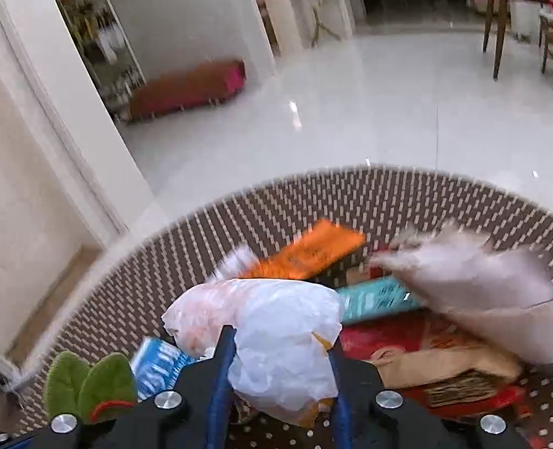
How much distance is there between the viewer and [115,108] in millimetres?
3572

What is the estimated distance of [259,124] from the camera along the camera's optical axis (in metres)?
2.44

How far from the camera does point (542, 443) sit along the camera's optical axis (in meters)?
0.12

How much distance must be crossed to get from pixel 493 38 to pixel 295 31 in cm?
235.4

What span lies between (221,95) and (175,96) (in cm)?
53.8

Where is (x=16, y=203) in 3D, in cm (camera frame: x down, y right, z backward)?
(-13.6, -133.9, -144.0)

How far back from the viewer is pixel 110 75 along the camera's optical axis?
3431 mm

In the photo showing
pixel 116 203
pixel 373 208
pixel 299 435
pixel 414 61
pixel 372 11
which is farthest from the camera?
pixel 372 11

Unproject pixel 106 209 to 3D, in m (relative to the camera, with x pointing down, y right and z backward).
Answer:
(-0.094, -0.936, -1.775)

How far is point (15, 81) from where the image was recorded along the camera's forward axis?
3.953ft

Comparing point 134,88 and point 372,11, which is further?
point 372,11

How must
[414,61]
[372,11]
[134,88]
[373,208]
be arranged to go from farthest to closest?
1. [372,11]
2. [134,88]
3. [414,61]
4. [373,208]

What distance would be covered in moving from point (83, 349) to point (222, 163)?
1.90 m

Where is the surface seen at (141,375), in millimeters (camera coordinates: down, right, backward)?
(101, -93, -209)

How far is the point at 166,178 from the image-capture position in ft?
7.26

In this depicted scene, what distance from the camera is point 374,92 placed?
2.38 m

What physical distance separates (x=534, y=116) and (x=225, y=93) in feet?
8.16

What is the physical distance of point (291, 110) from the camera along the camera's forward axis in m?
2.48

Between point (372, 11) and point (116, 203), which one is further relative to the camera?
point (372, 11)

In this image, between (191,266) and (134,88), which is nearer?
(191,266)

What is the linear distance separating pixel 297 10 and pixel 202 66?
161.0 centimetres

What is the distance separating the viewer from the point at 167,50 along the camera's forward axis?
3230 millimetres

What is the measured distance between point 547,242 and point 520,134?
183.0 cm
